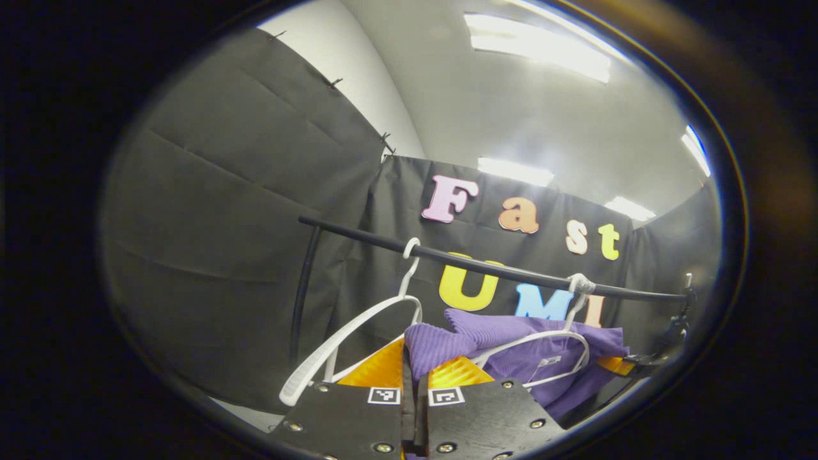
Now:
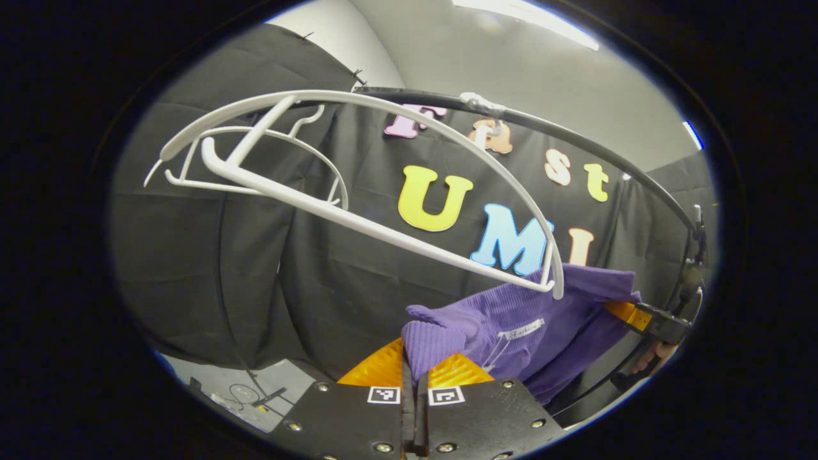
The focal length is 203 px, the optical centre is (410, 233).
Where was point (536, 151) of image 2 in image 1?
[558, 223]
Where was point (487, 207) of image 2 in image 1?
[518, 287]
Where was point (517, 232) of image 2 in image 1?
[544, 305]
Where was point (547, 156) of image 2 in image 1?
[568, 229]
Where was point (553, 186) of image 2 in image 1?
[572, 256]
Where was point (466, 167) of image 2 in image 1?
[499, 250]
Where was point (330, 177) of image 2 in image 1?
[373, 262]
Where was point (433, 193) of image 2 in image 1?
[471, 278]
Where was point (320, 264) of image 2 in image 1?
[366, 344]
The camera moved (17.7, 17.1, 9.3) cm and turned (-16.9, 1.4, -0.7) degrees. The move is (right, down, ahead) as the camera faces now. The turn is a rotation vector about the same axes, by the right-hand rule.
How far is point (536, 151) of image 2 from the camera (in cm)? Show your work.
Match in image 1: (558, 223)
Lens distortion: too large to triangulate
Depth ≈ 85.5 cm
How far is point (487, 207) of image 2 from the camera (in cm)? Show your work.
Match in image 1: (518, 287)
Lens distortion: too large to triangulate
Depth ≈ 85.2 cm
